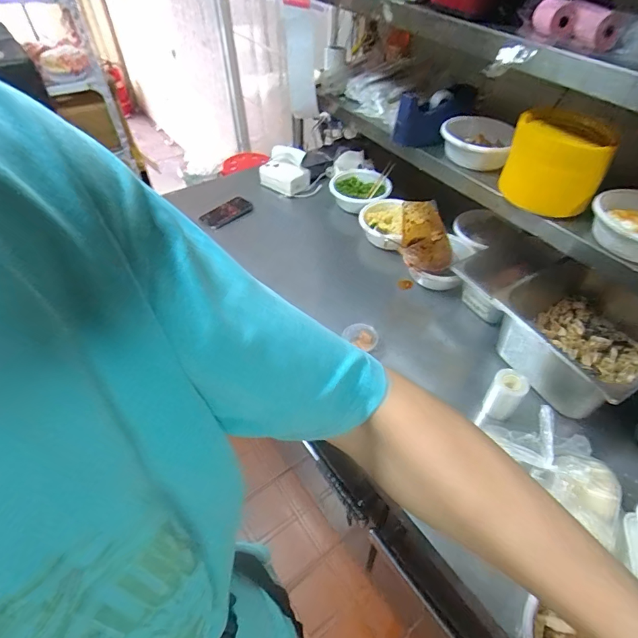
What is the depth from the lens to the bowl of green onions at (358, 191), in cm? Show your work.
Opposite edges: (337, 205), (387, 178)
Actual size parallel to the image plane ≈ 16.3 cm
Apparent size = √((387 - 337)² + (205 - 178)²) = 57 px
Focal length ≈ 410 px
Distance from the camera = focal length × actual size / apparent size = 410 × 16.3 / 57 = 117.2 cm
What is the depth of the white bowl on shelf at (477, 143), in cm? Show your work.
Opposite edges: (439, 132), (513, 132)
Actual size parallel to the image plane ≈ 16.1 cm
Apparent size = 513 - 439 = 74 px
Distance from the camera = focal length × actual size / apparent size = 410 × 16.1 / 74 = 89.2 cm
